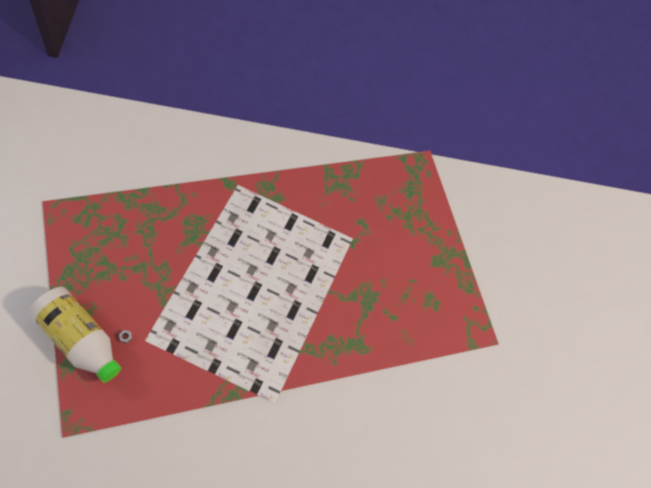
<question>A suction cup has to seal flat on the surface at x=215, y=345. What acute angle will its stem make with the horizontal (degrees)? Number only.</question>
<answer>90</answer>
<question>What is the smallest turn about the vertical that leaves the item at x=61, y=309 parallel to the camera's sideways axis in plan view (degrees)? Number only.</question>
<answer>45</answer>
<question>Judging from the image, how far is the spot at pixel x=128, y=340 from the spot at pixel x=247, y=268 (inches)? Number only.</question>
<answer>8</answer>
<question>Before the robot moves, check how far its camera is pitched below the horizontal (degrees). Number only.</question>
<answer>64</answer>
